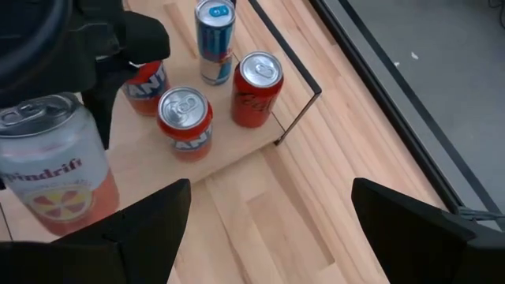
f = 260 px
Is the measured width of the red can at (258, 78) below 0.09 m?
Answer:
yes
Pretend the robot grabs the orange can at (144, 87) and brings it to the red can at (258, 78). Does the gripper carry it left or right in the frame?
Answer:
right
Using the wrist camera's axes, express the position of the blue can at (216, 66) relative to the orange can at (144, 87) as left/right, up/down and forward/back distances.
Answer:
0.085 m to the right, then 0.046 m up, then 0.063 m forward
